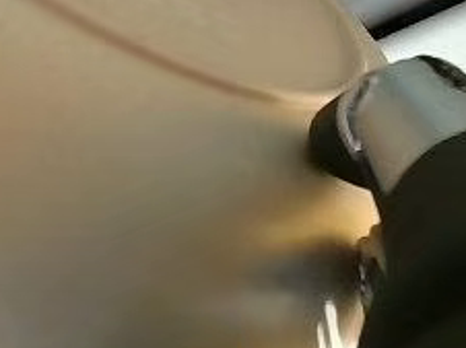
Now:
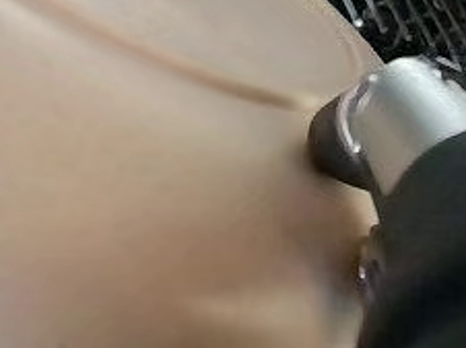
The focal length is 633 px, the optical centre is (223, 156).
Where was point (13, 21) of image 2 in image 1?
moved
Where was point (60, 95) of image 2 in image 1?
moved
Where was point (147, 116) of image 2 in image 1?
moved
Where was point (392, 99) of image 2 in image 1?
on the gripper
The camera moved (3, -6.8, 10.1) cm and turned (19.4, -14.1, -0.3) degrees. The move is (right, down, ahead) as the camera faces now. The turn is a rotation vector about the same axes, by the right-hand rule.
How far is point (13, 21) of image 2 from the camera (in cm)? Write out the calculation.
In image 1: it moved, so can't triangulate
Depth ≈ 8.7 cm
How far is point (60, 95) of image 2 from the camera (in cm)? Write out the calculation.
In image 1: it moved, so can't triangulate
Depth ≈ 8.7 cm
